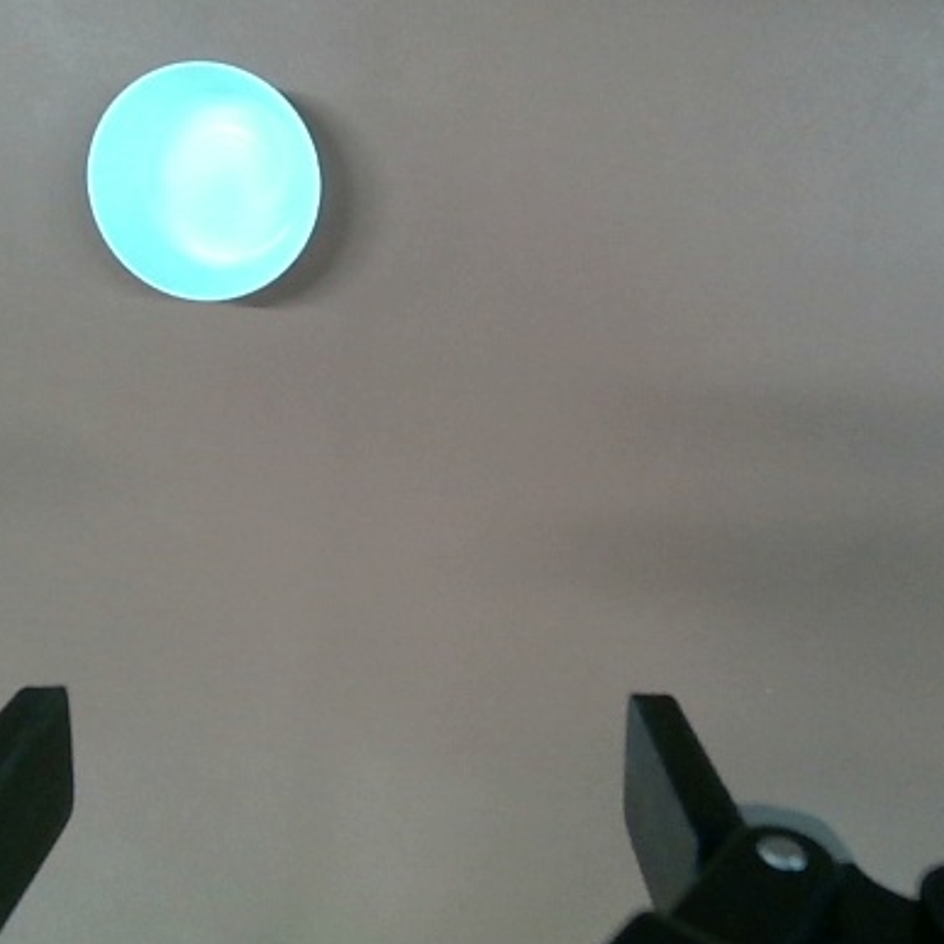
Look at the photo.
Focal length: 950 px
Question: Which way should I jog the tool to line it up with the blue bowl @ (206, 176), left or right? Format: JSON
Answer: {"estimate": "left"}

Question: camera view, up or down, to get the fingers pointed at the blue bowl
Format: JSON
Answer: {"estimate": "up"}

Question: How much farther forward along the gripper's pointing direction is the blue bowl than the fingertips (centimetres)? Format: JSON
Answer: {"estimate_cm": 36.9}

